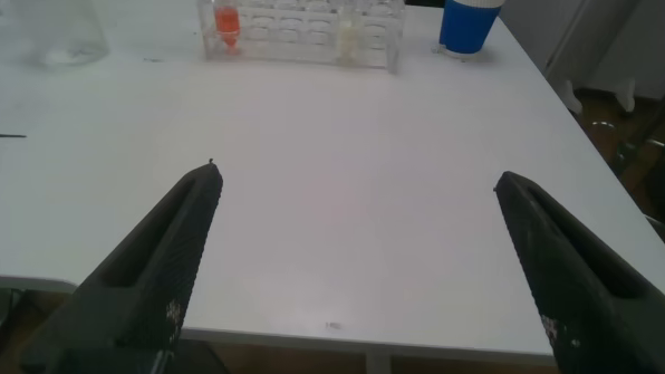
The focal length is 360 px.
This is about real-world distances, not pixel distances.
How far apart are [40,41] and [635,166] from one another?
1.849m

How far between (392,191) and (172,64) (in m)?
0.316

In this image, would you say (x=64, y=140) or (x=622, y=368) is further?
(x=64, y=140)

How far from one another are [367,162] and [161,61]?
0.965 feet

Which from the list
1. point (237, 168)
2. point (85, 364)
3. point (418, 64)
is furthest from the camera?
point (418, 64)

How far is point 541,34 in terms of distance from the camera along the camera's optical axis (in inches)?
56.70

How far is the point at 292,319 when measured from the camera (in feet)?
0.732

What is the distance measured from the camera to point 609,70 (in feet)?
5.655

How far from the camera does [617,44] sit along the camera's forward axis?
5.393ft

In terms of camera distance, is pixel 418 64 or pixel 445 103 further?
pixel 418 64

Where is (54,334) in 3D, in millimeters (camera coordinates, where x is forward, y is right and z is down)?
(62, -49, 26)

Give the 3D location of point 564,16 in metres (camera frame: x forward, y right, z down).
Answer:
(1.374, 0.872, -0.642)

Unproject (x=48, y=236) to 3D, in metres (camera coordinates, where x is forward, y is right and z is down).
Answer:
(0.255, -0.204, 0.035)

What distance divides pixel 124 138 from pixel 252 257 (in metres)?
0.186

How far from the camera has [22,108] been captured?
357 mm

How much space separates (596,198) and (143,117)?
1.409ft

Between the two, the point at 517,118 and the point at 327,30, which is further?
the point at 327,30

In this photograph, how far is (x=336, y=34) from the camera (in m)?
0.439

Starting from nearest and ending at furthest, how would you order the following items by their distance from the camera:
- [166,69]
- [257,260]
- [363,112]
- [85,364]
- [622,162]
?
[85,364] → [257,260] → [363,112] → [166,69] → [622,162]

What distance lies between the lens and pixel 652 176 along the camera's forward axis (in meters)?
1.319

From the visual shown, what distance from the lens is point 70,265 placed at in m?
0.239

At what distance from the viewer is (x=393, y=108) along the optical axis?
0.397m

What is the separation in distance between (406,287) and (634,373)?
0.183 m
